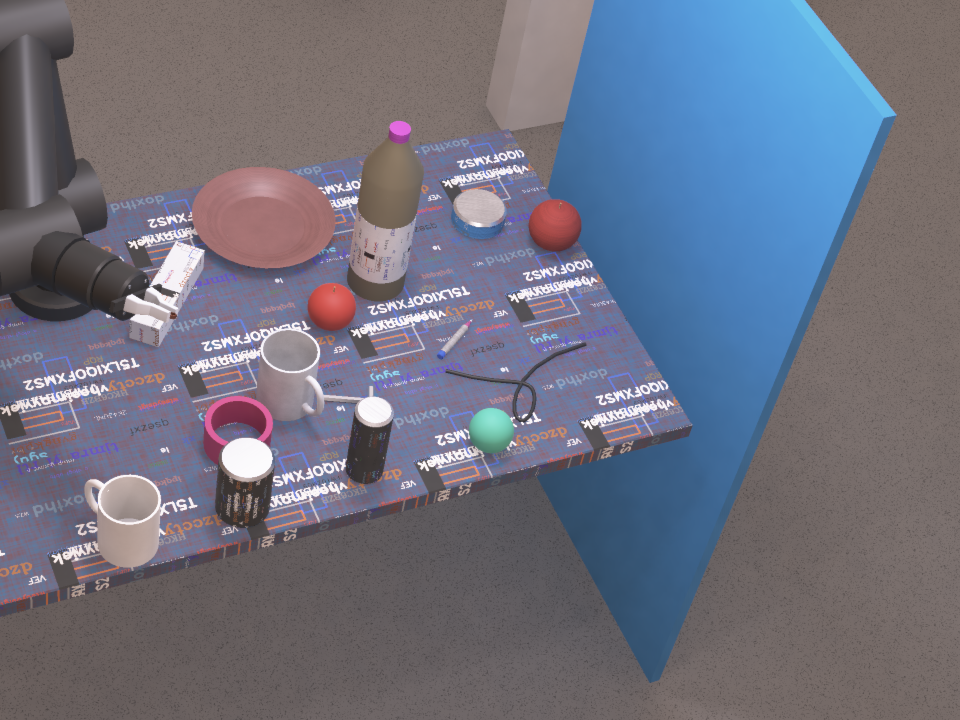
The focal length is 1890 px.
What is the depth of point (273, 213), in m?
2.94
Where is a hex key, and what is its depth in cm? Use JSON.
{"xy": [348, 399], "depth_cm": 270.9}
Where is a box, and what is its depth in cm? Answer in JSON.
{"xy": [174, 291], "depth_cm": 275.1}
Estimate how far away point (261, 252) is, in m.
2.88
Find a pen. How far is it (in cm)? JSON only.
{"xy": [453, 340], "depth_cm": 281.1}
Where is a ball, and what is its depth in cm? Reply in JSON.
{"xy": [491, 430], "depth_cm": 264.8}
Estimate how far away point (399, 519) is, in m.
3.55
